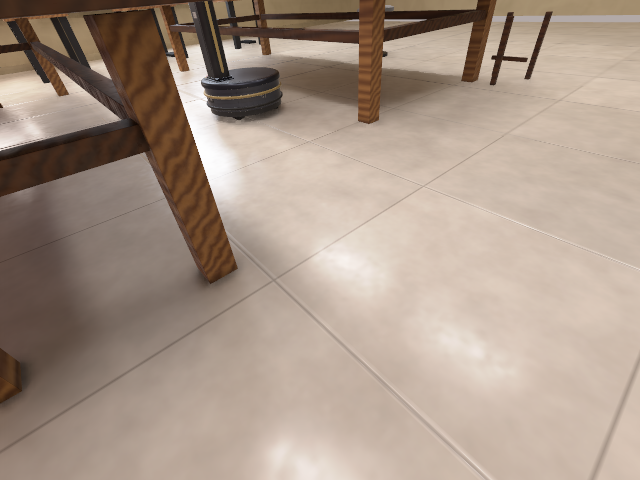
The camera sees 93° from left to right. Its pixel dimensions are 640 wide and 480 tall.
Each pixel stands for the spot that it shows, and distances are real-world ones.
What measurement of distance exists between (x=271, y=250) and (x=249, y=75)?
1.719m

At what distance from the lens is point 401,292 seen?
2.899 feet

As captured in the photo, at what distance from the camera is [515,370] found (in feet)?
2.255

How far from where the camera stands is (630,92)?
212.2cm

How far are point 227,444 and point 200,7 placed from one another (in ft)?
7.491

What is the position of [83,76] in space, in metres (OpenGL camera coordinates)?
(-0.928, 0.642, -1.186)

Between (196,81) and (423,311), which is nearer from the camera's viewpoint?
(423,311)

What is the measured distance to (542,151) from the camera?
1516mm

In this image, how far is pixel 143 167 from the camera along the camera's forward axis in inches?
66.78

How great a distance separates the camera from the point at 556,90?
227.2 cm

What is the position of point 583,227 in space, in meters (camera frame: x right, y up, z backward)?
(0.916, 0.043, -1.051)

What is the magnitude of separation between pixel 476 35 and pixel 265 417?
301.7 centimetres

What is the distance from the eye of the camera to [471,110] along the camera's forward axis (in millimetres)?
2057

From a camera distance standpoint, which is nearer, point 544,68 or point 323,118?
point 323,118

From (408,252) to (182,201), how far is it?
706 mm

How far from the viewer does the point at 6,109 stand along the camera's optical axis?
9.872ft

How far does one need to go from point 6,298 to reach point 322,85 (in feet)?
8.989

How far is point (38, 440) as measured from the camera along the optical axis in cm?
64.2

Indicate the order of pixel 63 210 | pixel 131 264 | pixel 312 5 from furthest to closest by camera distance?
pixel 312 5 → pixel 63 210 → pixel 131 264

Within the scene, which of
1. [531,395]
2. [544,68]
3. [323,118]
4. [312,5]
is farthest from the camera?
[312,5]

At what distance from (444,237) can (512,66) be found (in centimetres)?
292.8

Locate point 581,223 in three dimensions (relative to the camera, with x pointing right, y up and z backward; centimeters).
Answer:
(92.4, 5.8, -106.8)
